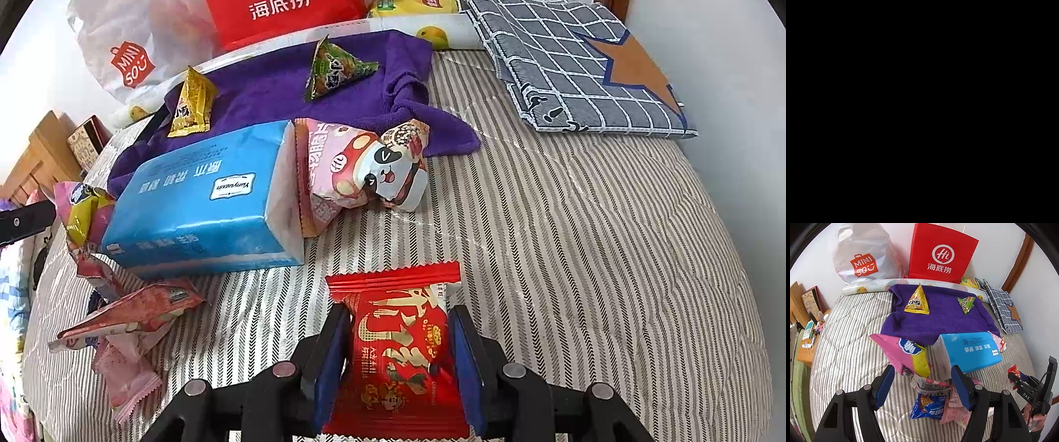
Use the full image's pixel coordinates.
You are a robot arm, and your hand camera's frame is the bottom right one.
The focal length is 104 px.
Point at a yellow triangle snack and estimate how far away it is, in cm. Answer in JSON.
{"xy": [917, 301], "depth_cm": 27.8}
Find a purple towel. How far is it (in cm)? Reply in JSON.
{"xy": [941, 322], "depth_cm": 29.3}
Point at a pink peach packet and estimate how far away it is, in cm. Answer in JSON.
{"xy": [955, 412], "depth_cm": 15.4}
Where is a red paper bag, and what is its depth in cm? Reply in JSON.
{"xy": [941, 253], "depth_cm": 27.6}
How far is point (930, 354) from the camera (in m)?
0.239
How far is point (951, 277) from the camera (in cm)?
36.7
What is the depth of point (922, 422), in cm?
15.6
